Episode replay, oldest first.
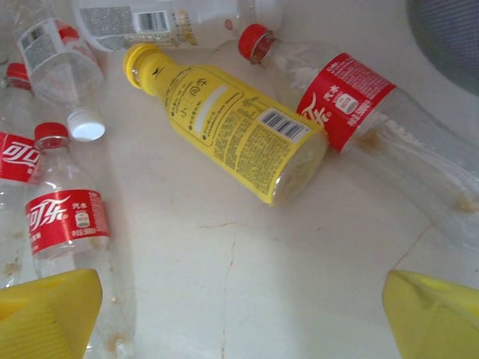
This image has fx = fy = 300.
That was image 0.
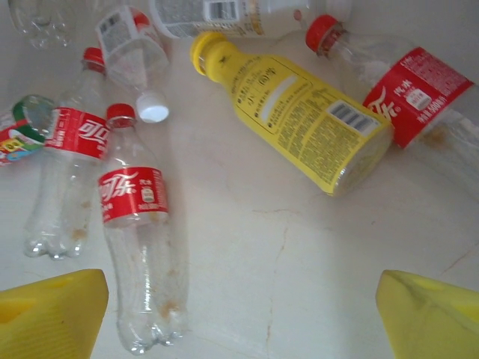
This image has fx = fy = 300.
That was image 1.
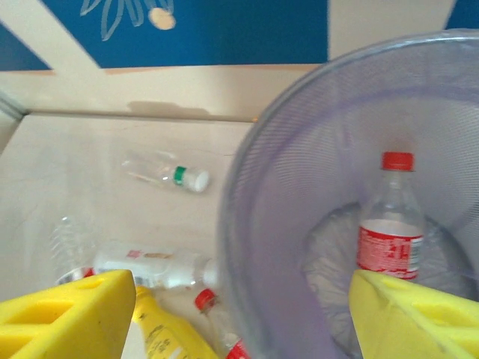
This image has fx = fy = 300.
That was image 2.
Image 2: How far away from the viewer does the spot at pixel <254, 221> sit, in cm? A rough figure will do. 22 centimeters.
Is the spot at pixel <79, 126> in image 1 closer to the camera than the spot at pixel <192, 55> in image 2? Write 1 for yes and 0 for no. 1
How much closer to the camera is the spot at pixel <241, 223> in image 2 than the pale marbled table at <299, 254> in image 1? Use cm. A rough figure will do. 6 centimeters.
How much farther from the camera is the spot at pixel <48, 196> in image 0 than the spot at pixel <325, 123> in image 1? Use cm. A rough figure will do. 5 centimeters.
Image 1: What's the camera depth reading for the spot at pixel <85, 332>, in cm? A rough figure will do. 8 centimeters.
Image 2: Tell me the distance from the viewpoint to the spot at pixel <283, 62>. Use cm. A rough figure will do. 43 centimeters.
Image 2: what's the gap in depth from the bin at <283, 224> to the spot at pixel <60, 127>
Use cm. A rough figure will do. 44 centimeters.
